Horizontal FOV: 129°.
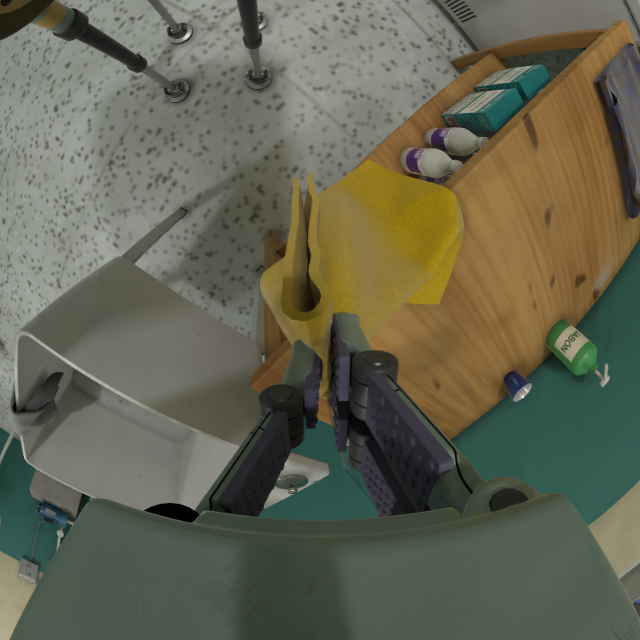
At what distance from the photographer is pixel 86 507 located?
0.028 meters

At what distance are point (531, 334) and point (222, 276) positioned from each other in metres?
1.101

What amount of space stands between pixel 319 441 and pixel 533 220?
978 mm

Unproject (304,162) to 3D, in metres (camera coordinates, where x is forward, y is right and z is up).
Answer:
(0.948, -0.058, 0.587)

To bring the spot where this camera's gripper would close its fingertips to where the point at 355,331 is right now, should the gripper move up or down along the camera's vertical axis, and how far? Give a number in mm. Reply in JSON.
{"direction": "up", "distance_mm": 18}

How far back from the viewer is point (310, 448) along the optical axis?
103.0cm

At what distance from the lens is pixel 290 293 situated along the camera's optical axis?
0.108m

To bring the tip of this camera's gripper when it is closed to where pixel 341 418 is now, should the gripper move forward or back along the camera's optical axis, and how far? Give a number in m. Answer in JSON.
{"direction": "back", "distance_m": 0.028}

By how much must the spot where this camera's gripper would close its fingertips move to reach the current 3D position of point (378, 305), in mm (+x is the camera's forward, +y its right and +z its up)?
(93, 44, 34)

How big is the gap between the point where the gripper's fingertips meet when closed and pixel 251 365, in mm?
517

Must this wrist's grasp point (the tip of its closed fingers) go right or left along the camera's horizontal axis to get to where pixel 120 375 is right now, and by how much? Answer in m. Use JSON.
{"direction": "left", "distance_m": 0.286}

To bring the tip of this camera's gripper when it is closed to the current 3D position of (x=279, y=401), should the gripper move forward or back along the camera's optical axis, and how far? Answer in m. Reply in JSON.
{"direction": "back", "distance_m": 0.040}

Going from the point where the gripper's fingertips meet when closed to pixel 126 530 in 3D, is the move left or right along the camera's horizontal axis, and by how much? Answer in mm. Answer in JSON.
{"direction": "left", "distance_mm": 31}

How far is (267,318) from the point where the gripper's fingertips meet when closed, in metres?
0.456

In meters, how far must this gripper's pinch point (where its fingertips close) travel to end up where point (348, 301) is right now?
0.070

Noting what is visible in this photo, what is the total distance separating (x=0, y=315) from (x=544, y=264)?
7.881 feet

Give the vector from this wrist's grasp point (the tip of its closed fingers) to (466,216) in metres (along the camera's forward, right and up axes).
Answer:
(0.196, 0.191, 0.159)

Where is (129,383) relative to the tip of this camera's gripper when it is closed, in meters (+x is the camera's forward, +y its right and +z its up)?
(0.205, -0.273, -0.067)

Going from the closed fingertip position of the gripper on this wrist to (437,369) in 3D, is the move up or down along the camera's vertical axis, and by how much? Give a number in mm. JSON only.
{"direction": "down", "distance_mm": 66}

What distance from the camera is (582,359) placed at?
0.406m
